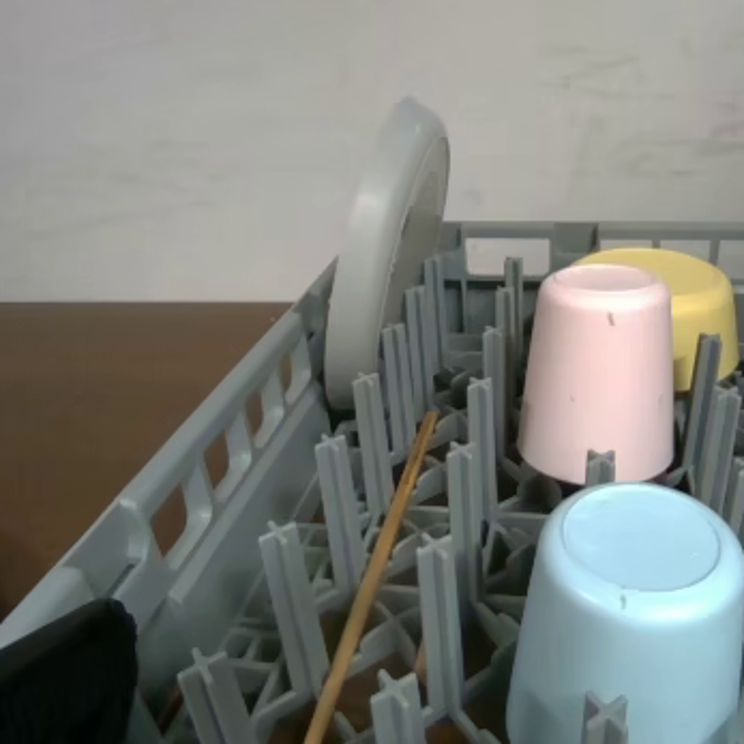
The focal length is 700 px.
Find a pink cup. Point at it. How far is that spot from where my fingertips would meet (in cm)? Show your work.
Where the fingertips would meet: pixel (459, 640), depth ≈ 9.5 cm
Pink cup: pixel (599, 376), depth ≈ 29.6 cm
Forward = object depth - fingertip depth = 29.6 - 9.5 = 20.1 cm
Right of the fingertips ≈ 5.9 cm
Down from the fingertips ≈ -3.8 cm
Distance = √(forward² + right² + down²) = √(20.1² + 5.9² + (-3.8)²) = 21.3 cm
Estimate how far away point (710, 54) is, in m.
0.510
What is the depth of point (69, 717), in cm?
8.0
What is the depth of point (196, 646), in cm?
26.9
